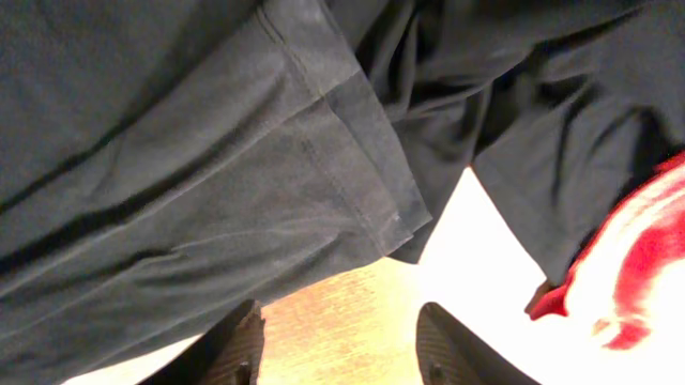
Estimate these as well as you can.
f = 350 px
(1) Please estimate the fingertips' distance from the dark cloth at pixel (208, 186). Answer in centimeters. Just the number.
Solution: 14.3
